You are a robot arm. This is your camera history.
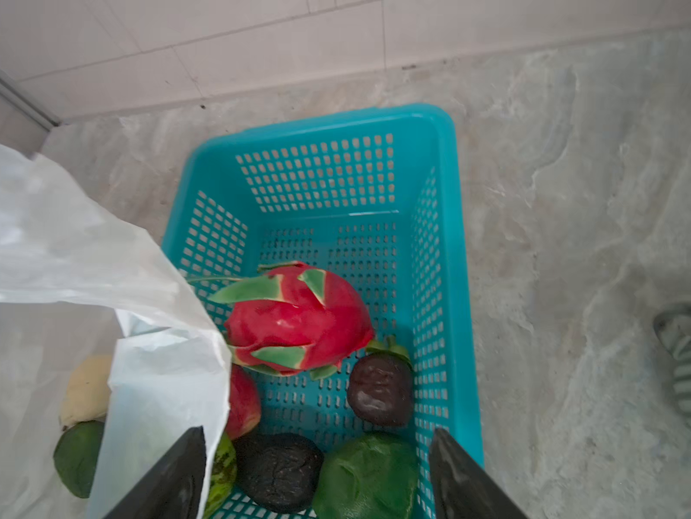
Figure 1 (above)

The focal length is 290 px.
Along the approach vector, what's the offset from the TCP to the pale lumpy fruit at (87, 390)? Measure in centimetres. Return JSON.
{"result_cm": 17.0}

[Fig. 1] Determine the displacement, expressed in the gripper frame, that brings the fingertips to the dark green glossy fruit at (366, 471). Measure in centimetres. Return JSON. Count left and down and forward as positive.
{"left_cm": -3.6, "down_cm": 12.3, "forward_cm": 6.5}

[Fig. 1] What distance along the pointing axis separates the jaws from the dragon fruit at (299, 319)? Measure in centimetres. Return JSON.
{"result_cm": 12.8}

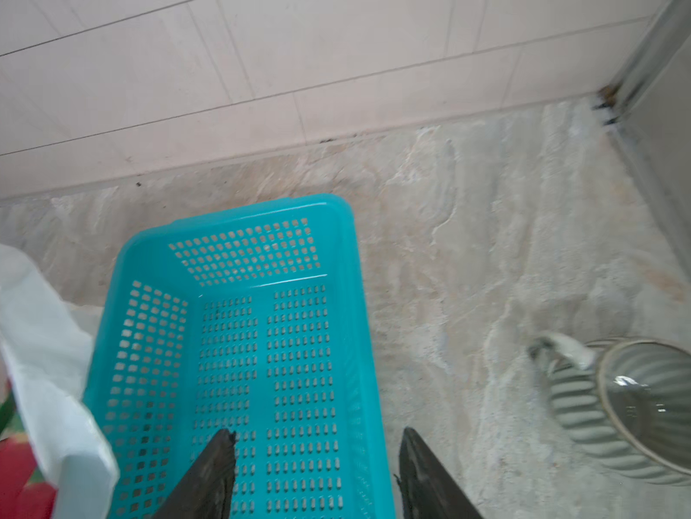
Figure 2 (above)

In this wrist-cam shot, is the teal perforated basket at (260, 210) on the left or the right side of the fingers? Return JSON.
{"result": "left"}

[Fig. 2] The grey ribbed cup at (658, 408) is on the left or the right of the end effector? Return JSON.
{"result": "right"}

